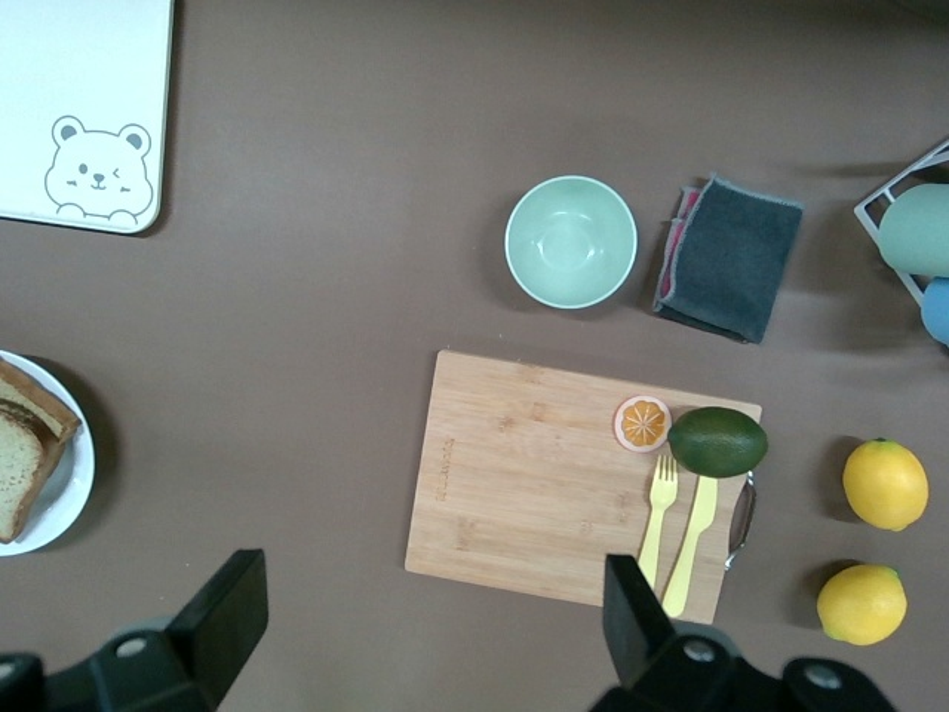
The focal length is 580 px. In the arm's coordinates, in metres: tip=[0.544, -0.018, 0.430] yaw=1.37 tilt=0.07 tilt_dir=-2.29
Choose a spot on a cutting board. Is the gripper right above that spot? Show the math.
Cutting board: at (510, 496)
Where the gripper would land: (489, 384)
Gap right in the picture ≈ 0.021 m
Gap up in the picture ≈ -0.116 m
Picture right, in the arm's axes = (cos(yaw), sin(yaw)) = (cos(1.37), sin(1.37)) = (0.199, 0.980)
Picture up, in the arm's axes = (-sin(yaw), cos(yaw)) = (-0.980, 0.199)
Move = gap right × picture right + gap up × picture up = 0.021 × (0.199, 0.980) + (-0.116) × (-0.980, 0.199) = (0.118, -0.003) m
Goal = tip + move = (0.544, -0.018) + (0.118, -0.003) = (0.662, -0.021) m
Length of the move = √(0.118² + (-0.003)²) = 0.118 m
Lined up (within 0.02 m)? 0.118 ≥ 0.02, so no
